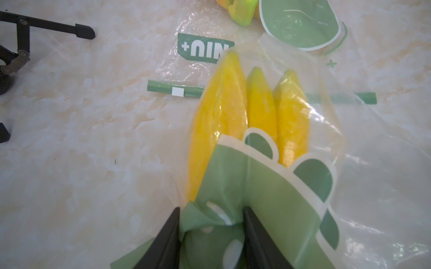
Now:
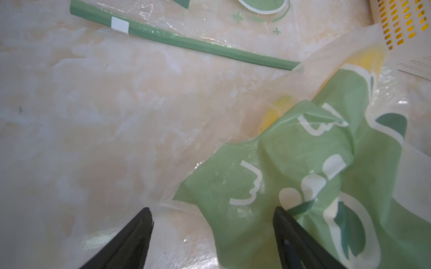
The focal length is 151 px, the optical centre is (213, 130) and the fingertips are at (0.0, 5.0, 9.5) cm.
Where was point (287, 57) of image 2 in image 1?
[350, 89]
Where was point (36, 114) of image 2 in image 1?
[123, 164]
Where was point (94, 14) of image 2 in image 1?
[161, 87]
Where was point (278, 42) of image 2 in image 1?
[335, 75]
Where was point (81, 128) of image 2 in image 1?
[148, 175]
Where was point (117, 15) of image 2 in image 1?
[176, 85]
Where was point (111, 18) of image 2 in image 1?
[172, 88]
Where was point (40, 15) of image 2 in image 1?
[131, 94]
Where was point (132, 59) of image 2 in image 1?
[186, 116]
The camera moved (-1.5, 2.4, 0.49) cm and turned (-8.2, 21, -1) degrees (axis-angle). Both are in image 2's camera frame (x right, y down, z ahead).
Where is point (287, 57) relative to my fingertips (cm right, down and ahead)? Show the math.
In image 1: (350, 89)
Lens distortion: small, but non-square pixels can throw off triangulation
Depth by eye ≈ 21.0 cm
Right of the camera ≈ 10.3 cm
Down from the camera ≈ -9.5 cm
From the fingertips = (right, down, depth) - fingertips = (10.3, -9.5, 21.0) - (0.0, 5.0, 9.5) = (10.3, -14.5, 11.5) cm
Would closing now pinch that exact spot? no
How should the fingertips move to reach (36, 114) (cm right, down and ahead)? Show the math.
In image 1: (123, 164)
Lens distortion: small, but non-square pixels can throw off triangulation
Depth by eye ≈ 12.0 cm
Right of the camera = (x - centre x) · depth / focal length = (36 - 213) · 12.0 / 151 = -14.1 cm
Down from the camera = (y - centre y) · depth / focal length = (114 - 130) · 12.0 / 151 = -1.3 cm
From the fingertips = (right, down, depth) - fingertips = (-14.1, -1.3, 12.0) - (0.0, 5.0, 9.5) = (-14.1, -6.3, 2.5) cm
Would closing now pinch that exact spot? no
